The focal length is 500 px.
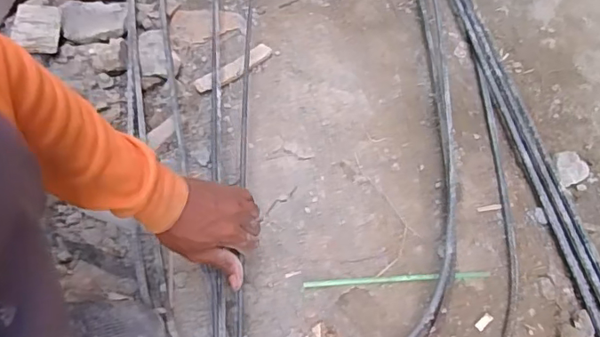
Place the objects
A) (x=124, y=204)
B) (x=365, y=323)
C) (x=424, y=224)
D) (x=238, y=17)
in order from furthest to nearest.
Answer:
(x=238, y=17) > (x=424, y=224) > (x=365, y=323) > (x=124, y=204)

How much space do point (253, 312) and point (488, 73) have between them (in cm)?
55.0

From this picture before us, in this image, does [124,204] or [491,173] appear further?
[491,173]

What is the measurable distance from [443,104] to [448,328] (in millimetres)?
325

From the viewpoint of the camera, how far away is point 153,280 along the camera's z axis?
61.8cm

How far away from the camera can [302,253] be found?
64.2 centimetres

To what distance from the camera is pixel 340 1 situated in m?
0.976

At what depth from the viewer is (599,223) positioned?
0.664 meters

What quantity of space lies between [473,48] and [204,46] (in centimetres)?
48.2

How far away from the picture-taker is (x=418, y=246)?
2.108ft

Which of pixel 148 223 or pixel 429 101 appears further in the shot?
pixel 429 101

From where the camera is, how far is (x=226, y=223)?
526 mm

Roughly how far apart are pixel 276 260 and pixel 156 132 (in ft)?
0.921

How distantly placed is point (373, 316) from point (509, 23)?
25.19 inches

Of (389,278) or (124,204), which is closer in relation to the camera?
(124,204)

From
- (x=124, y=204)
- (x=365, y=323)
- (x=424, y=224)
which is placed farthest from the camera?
(x=424, y=224)

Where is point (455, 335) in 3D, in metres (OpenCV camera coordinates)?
(0.182, 0.195, 0.577)

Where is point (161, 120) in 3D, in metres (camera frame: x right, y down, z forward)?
(-0.215, -0.075, 0.782)

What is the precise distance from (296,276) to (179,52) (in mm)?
484

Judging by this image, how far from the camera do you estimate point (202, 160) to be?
2.411 ft

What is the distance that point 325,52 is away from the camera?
86.7 centimetres

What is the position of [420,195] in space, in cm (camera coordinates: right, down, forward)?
(16.9, 3.7, 68.5)

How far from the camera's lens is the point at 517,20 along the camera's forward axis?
918 millimetres
